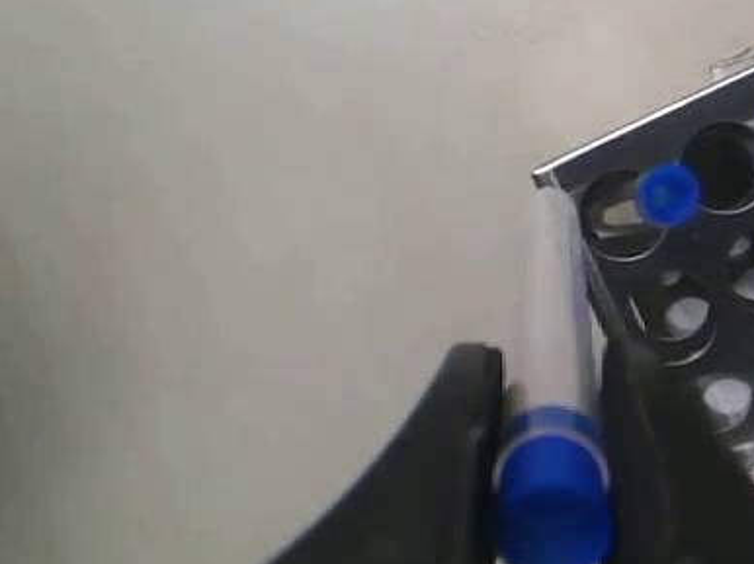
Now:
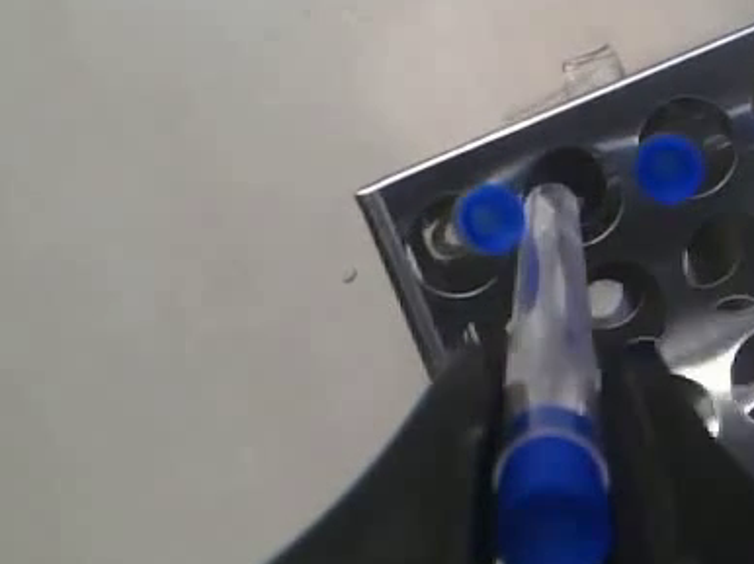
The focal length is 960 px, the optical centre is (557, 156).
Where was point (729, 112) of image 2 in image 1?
out of view
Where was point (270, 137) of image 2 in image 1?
[449, 147]
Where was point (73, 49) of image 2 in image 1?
[283, 79]
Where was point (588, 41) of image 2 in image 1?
[732, 46]
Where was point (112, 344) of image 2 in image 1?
[321, 333]
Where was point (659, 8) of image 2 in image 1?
out of view
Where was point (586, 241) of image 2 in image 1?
[735, 209]
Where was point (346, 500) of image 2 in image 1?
on the gripper
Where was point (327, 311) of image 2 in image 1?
[503, 301]
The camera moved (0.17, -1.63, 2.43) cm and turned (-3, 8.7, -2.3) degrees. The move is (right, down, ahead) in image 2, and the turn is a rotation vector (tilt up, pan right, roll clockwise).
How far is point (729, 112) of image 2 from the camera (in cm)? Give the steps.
Match in image 1: out of view, so can't triangulate
Depth ≈ 20.0 cm
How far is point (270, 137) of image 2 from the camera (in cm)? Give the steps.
Match in image 1: (449, 147)
Lens distortion: small
Without the rotation = (449, 147) rotated by (3, -8.7, 2.3) degrees = (299, 88)
Disparity in y = 88 − 137 = -49 px
Pixels from centre = 88 − 156 = -68 px
Depth = (focal length × move down − pixels from centre × move ahead) / disparity = (960 × (-1.63) − (-68) × 2.43) / (-49) = (-1564.8 − (-165.24)) / (-49) = -1399.56 / (-49) = 28.6 cm
